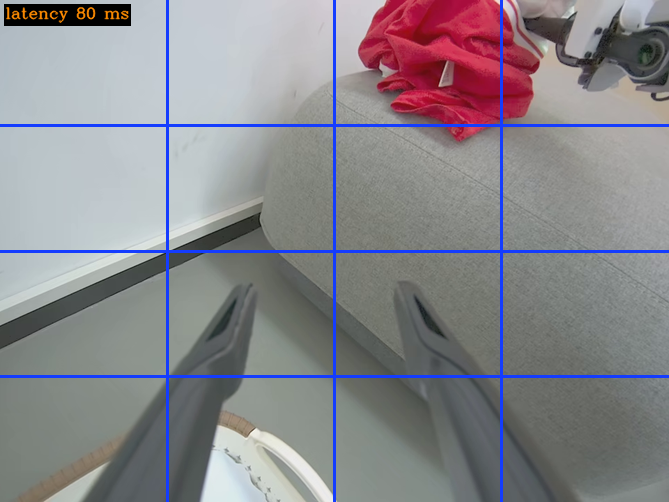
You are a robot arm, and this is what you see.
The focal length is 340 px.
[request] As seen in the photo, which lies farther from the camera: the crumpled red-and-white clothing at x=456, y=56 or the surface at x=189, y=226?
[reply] the surface at x=189, y=226
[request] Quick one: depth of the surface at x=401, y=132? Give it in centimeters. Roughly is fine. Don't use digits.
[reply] thirty-six centimetres
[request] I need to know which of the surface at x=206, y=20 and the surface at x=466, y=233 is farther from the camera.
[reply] the surface at x=206, y=20
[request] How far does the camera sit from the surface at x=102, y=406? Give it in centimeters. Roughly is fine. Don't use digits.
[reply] thirty-eight centimetres
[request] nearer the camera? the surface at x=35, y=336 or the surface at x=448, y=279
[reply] the surface at x=448, y=279
